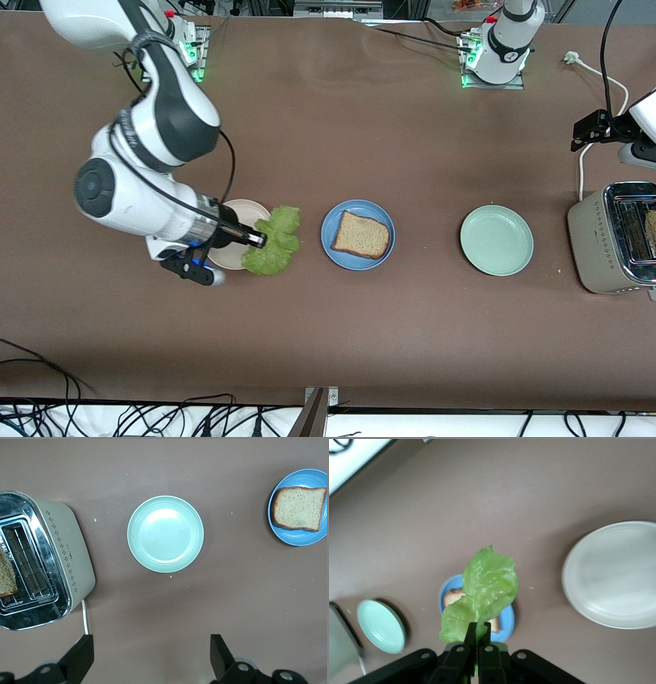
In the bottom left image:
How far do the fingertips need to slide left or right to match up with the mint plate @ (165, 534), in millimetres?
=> Right: 12 mm
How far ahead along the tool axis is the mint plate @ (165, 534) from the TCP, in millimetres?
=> 378 mm
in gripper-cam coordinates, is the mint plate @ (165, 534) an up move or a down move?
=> Up
